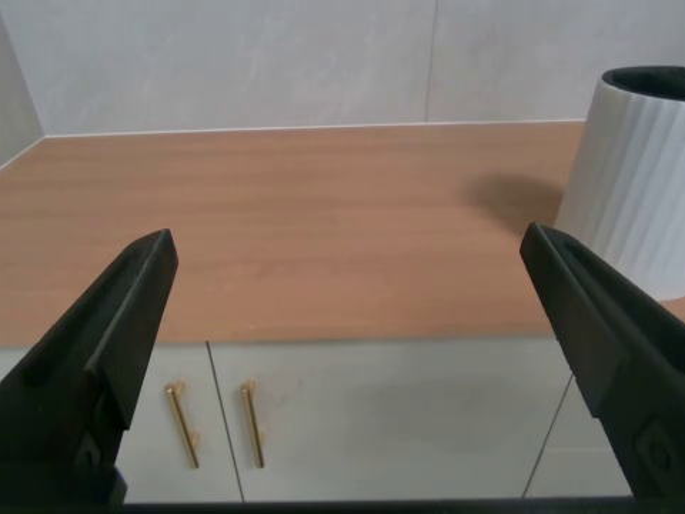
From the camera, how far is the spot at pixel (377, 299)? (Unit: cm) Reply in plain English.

The spot at pixel (377, 299) sits about 48.8 centimetres away.

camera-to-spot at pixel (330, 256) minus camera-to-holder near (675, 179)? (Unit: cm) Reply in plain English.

12.6 centimetres farther.

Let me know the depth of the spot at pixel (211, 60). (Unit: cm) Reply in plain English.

The spot at pixel (211, 60) sits about 85.8 centimetres away.

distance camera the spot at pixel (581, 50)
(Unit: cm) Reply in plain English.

The camera is 92.1 centimetres from the spot at pixel (581, 50).

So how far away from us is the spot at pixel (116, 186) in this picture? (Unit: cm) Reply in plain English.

It's roughly 71.2 centimetres from the lens.

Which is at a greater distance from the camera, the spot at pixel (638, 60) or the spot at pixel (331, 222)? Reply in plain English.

That's the spot at pixel (638, 60).

